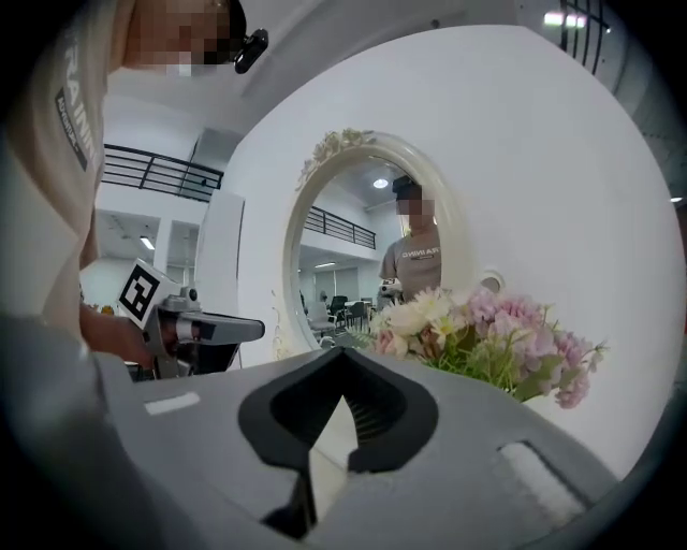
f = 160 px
Operator: Work out how much farther point <274, 190> lies from the camera than point <472, 367> does. Use a full sentence.
Robot: Relative to point <472, 367>, point <274, 190> is further back by 23.4 inches.
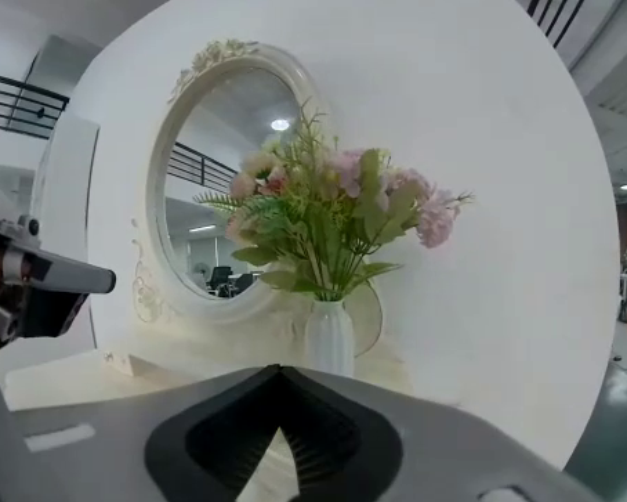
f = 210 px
Operator: Work out how much farther point <239, 228> lies from the camera than point <294, 443> does. Use a full sentence.
Robot: Relative to point <294, 443>, point <239, 228> is further back by 5.4 inches.
